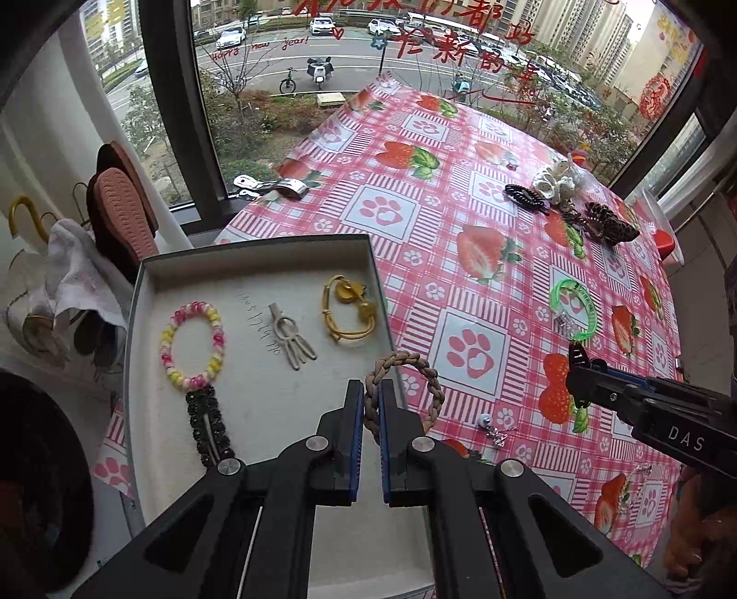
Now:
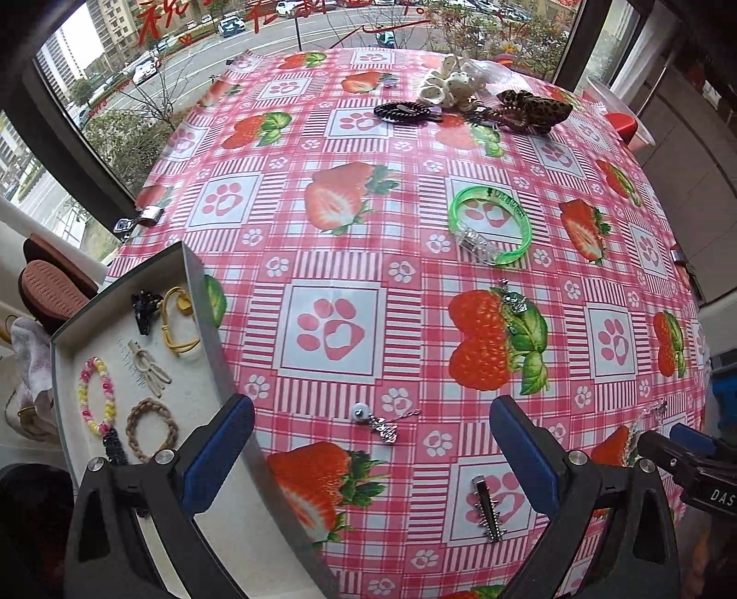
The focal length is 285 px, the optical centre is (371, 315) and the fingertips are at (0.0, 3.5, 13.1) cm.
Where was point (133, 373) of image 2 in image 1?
[263, 336]
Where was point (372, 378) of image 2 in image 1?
[494, 397]
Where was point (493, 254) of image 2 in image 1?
[571, 331]
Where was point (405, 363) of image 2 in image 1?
[514, 392]
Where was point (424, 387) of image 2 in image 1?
[523, 412]
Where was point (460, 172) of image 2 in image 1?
[558, 263]
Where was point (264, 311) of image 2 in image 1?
[421, 324]
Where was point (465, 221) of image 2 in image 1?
[560, 303]
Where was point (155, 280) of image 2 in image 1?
[310, 256]
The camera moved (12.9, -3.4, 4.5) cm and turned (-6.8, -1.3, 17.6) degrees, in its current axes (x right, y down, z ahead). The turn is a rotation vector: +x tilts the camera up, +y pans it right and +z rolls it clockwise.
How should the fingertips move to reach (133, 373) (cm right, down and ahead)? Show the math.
Same point in image 1: (263, 336)
Lens distortion: too large to triangulate
Estimated depth ≈ 17.9 cm
Right of the camera ≈ -20.7 cm
Down from the camera ≈ 5.1 cm
Offset = (right, down, depth) - fingertips = (-20.7, 5.1, 17.9) - (0.0, 3.5, 13.1) = (-20.7, 1.6, 4.8) cm
Between the fingers? no
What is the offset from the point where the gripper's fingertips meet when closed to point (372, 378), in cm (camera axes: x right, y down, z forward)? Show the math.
Same point in image 1: (494, 397)
Lens distortion: too large to triangulate
Estimated depth ≈ 19.1 cm
Right of the camera = (x - centre x) * depth / focal length = (372 - 371) * 19.1 / 285 = 0.1 cm
Down from the camera = (y - centre y) * depth / focal length = (378 - 315) * 19.1 / 285 = 4.2 cm
Offset = (right, down, depth) - fingertips = (0.1, 4.2, 19.1) - (0.0, 3.5, 13.1) = (0.1, 0.7, 6.0) cm
Between the fingers? no
